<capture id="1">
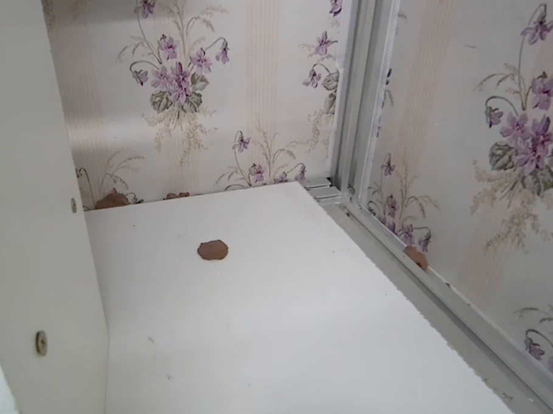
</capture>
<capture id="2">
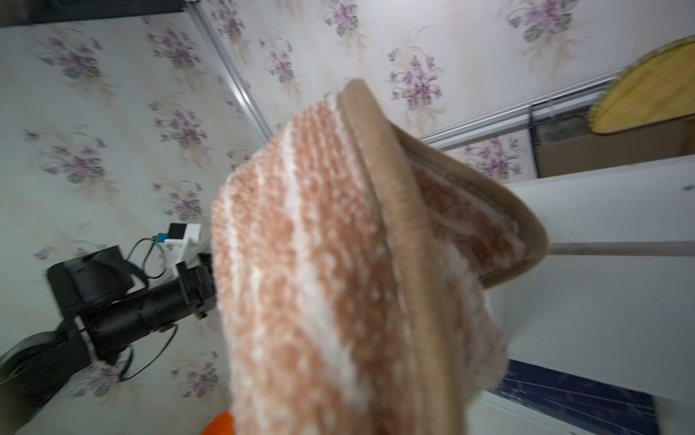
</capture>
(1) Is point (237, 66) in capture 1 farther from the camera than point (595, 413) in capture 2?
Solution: Yes.
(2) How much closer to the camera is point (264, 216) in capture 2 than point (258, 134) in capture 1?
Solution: 485 millimeters.
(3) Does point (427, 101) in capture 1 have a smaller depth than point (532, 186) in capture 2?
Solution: No.
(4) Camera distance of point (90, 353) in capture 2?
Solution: ~295 millimeters.
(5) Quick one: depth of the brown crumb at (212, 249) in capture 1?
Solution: ~395 millimeters.
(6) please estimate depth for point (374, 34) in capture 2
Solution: ~538 millimeters.
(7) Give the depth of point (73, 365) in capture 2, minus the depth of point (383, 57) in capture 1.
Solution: -250 millimeters.
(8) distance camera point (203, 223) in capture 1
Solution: ~437 millimeters.
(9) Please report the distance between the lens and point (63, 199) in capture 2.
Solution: ~501 millimeters.
